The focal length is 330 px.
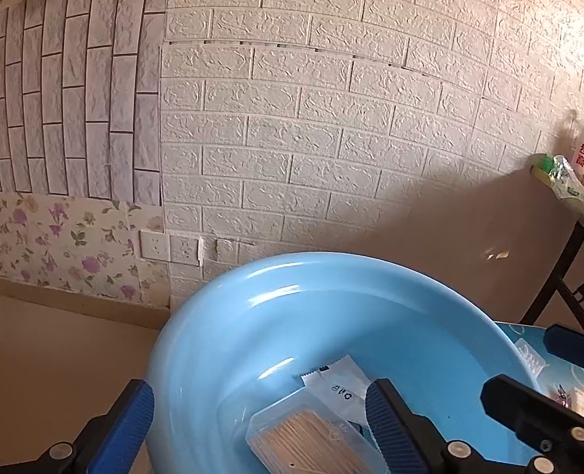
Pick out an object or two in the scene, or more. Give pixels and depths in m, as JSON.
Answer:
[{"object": "light blue basin", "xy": [206, 354], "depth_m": 0.189}]

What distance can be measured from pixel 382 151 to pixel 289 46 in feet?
0.980

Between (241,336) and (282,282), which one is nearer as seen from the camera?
(241,336)

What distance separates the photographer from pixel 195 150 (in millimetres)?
711

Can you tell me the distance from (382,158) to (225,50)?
407 mm

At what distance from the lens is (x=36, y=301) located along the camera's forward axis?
95.6 centimetres

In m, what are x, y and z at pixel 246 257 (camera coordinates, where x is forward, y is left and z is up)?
(0.842, 0.117, -0.051)

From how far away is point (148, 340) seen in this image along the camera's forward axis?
3.165ft

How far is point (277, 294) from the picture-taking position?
0.819 ft

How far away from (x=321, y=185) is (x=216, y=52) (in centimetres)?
37.7

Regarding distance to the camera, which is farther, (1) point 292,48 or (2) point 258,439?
(1) point 292,48

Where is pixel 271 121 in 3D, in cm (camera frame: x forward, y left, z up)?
(67.6, 3.9, 25.0)

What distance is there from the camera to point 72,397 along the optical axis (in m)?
0.743

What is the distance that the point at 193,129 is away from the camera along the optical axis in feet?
2.252

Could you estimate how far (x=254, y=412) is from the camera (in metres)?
0.218

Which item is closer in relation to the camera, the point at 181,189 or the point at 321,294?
the point at 321,294

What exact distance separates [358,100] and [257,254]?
0.450m

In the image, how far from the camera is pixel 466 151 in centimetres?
67.6
